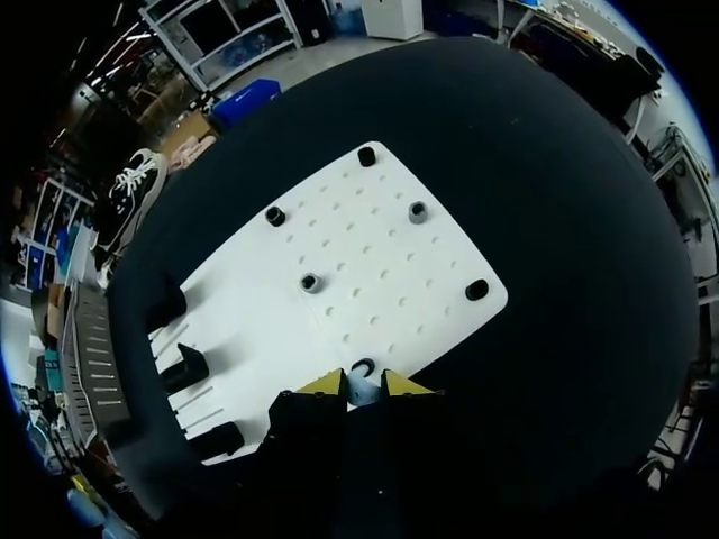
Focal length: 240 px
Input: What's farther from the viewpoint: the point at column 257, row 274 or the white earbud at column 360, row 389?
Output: the point at column 257, row 274
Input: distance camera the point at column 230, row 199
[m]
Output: about 0.191 meters
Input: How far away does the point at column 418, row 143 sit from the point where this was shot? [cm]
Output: about 16.9 centimeters
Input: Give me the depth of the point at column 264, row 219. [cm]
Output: about 16.8 centimeters
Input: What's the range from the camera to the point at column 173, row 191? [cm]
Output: about 22.2 centimeters
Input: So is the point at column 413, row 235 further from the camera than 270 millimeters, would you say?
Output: no
